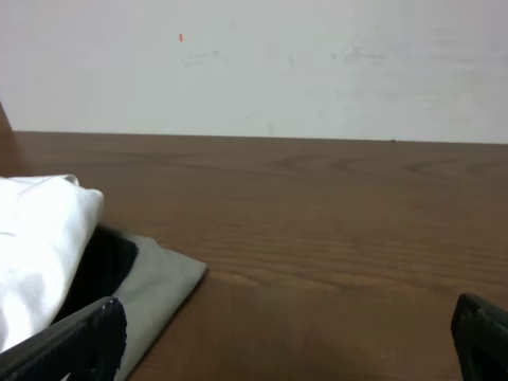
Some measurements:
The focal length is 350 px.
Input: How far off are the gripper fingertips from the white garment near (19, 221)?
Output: About 222 mm from the white garment near (19, 221).
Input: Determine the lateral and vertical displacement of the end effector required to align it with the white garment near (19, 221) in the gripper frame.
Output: You'd move 177 mm left and 47 mm down.
